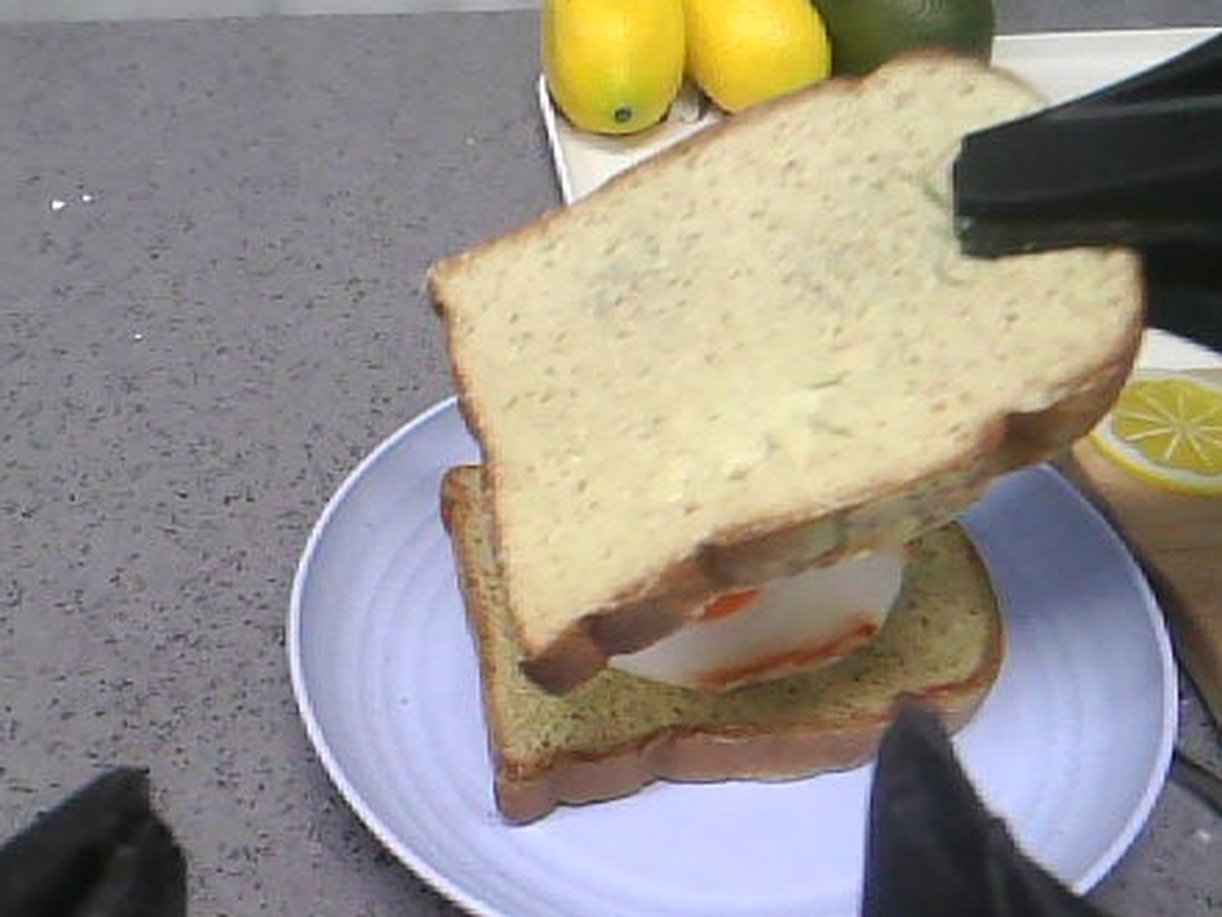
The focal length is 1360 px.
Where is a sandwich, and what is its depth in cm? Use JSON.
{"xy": [744, 372], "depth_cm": 28.2}
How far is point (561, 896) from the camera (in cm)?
32.2
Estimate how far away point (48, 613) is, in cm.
39.1
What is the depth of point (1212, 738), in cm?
36.0
